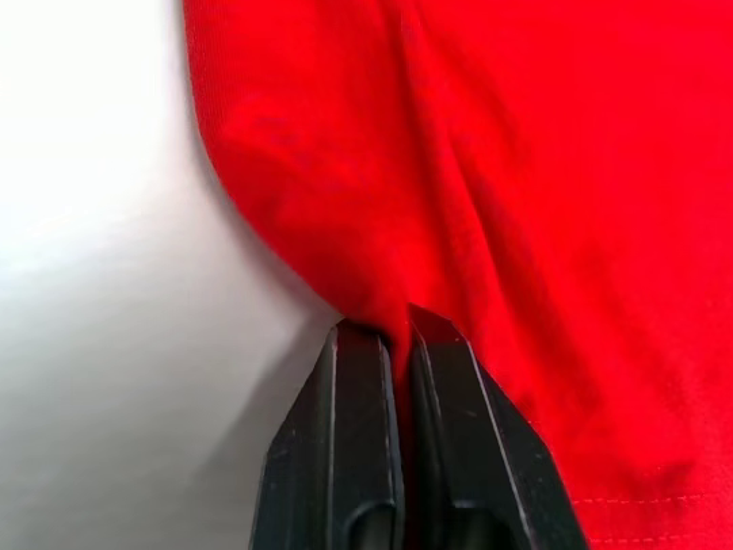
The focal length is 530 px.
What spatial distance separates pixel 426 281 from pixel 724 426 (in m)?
0.073

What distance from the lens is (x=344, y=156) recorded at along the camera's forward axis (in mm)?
101

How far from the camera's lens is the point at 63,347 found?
8.5 cm

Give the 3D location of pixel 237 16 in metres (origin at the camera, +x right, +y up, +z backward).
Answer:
(-0.026, 0.051, -0.104)

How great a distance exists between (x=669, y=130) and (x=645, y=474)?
84mm

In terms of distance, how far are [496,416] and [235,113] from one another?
0.226ft

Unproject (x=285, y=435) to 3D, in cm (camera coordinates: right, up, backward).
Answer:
(-1.0, -2.0, -6.5)

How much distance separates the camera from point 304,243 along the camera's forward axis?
0.297ft

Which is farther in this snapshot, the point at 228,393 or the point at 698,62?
the point at 698,62

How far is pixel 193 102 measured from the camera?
0.100m

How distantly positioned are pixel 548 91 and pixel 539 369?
0.212 feet

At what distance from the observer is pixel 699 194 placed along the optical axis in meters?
0.130

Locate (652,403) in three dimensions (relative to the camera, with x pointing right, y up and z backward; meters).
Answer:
(0.058, -0.026, -0.108)

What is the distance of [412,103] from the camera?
107 mm

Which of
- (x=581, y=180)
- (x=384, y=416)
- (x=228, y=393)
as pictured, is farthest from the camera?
(x=581, y=180)

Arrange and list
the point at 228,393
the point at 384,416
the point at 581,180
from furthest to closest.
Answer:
the point at 581,180
the point at 228,393
the point at 384,416

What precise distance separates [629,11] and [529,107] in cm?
4.9

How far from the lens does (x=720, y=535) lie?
10.1 cm

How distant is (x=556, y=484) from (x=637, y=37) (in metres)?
0.125

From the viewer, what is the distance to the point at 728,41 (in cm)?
14.7

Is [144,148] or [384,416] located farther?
[144,148]

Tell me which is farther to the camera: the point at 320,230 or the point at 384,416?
the point at 320,230

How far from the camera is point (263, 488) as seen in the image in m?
0.061
